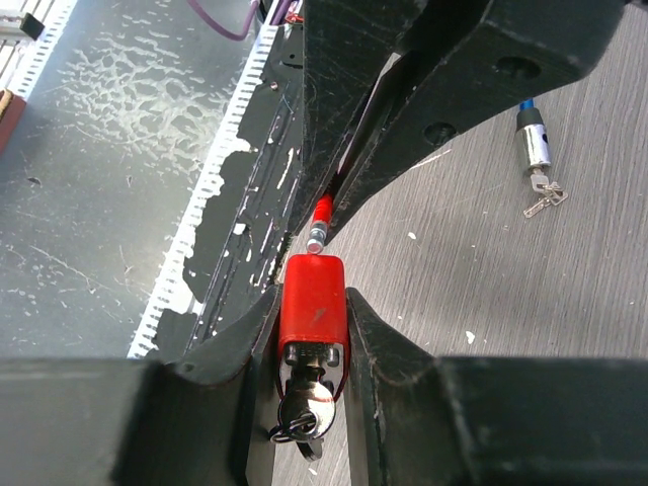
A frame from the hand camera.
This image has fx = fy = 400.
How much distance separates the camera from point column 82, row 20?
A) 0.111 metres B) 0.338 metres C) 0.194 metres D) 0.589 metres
D
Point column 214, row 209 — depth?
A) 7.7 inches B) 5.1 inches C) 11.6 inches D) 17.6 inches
D
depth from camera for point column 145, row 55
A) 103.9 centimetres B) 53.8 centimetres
B
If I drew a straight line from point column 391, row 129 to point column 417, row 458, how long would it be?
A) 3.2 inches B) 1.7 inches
A
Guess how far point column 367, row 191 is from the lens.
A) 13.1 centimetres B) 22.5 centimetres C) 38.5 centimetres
A
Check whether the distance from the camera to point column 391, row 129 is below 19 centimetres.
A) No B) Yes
B
